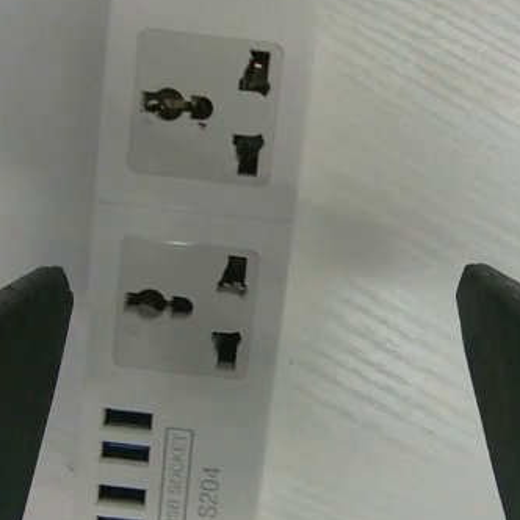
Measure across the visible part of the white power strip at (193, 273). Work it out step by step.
Physical size ~ 4.7 cm
Opposite edges: (90, 263), (285, 283)
Size in pixels = sqrt((285 - 90)**2 + (283 - 263)**2) = 196 px
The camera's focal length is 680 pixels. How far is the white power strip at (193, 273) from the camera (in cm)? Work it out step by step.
Depth = focal length * physical size / size in pixels = 680 * 4.7 / 196 = 16.3 cm
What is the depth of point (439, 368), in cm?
20.0
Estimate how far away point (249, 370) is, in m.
0.168
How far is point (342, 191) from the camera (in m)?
0.191
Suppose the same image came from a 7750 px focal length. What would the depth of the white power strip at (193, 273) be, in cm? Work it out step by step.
Depth = focal length * physical size / size in pixels = 7750 * 4.7 / 196 = 185.8 cm
